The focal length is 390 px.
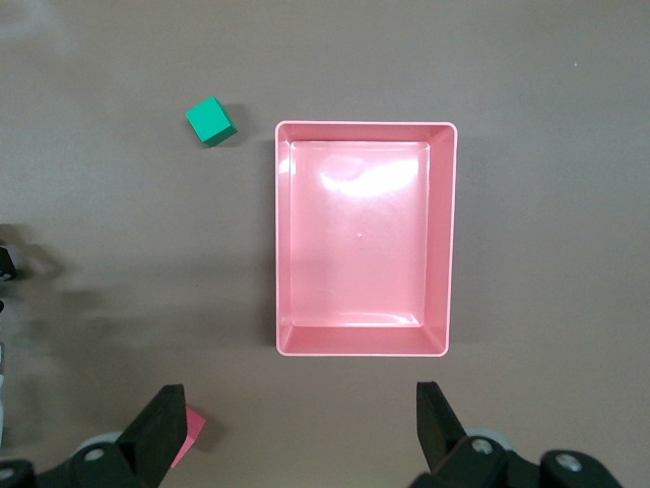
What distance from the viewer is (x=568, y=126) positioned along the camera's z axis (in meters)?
0.611

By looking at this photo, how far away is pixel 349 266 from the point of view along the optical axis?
643 millimetres

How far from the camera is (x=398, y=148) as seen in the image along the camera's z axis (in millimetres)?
620

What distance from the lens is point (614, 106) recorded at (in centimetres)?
60.6

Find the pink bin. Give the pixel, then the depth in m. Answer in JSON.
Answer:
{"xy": [365, 344], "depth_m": 0.594}

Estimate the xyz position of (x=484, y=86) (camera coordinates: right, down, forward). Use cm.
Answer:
(24.4, -24.6, 60.6)

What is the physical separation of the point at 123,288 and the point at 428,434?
638 millimetres

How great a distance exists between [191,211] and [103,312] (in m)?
0.230

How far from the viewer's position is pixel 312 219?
0.635 m

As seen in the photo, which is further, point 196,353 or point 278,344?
point 196,353

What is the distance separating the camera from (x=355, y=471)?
0.682m

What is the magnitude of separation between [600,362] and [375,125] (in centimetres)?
54.6

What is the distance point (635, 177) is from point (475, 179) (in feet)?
0.833

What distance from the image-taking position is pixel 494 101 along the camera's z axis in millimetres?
608

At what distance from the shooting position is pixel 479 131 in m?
0.614

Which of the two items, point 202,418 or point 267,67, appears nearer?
point 267,67

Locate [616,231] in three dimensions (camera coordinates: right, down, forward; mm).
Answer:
(467, -23, 629)

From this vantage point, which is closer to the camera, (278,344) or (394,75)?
(278,344)
